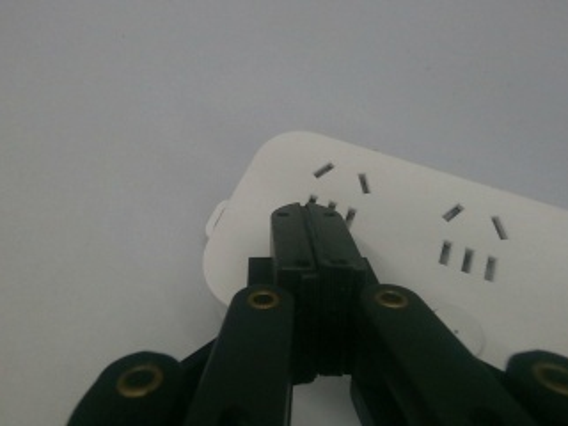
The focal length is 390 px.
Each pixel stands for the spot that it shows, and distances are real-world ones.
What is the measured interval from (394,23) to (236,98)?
0.328 ft

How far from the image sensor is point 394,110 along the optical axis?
0.182 metres

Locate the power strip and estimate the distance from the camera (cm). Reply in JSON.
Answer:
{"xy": [437, 220], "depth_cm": 11.9}

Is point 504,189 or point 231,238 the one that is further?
point 504,189

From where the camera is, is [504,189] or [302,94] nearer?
[504,189]

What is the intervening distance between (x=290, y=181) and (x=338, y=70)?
0.096m

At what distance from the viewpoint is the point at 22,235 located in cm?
14.7

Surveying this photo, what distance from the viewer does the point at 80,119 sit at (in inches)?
6.98

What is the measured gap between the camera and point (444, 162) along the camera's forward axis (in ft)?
0.550

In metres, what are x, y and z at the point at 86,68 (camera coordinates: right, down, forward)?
(-0.103, -0.076, 0.194)

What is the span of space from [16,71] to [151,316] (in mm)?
157

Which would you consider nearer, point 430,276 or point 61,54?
point 430,276

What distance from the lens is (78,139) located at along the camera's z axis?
17.1 cm

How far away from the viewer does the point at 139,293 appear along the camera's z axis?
0.450ft

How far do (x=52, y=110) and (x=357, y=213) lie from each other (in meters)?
0.155

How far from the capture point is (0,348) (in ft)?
0.414

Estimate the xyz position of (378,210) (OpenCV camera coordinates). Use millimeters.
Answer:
(29, -1, 121)

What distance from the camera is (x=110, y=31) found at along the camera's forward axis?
0.209 m
